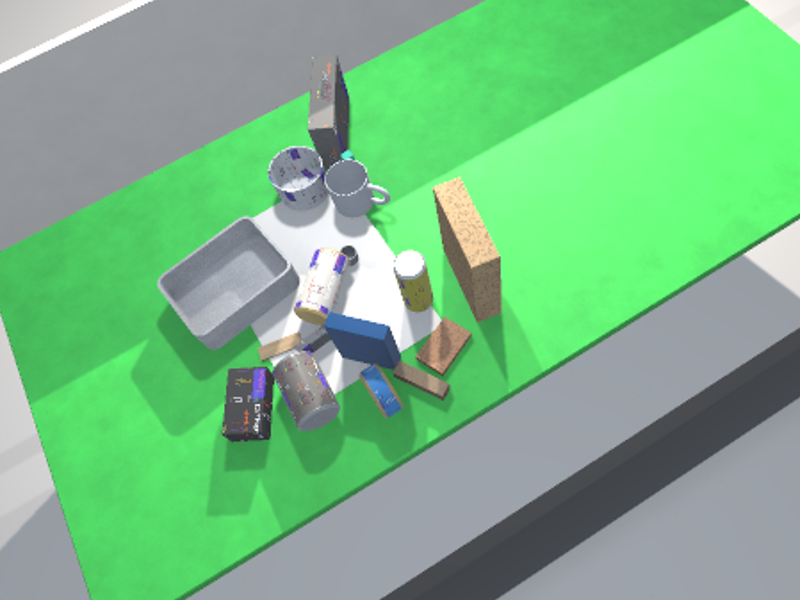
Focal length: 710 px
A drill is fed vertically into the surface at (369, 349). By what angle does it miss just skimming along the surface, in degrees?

about 0°

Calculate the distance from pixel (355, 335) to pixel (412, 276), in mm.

about 128 millimeters

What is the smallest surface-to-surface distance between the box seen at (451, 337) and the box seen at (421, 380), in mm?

about 12 millimeters

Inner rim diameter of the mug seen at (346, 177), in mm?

about 75 millimeters

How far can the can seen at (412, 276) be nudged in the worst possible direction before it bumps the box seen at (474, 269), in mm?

about 49 millimeters

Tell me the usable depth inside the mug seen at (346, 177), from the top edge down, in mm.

about 73 millimeters

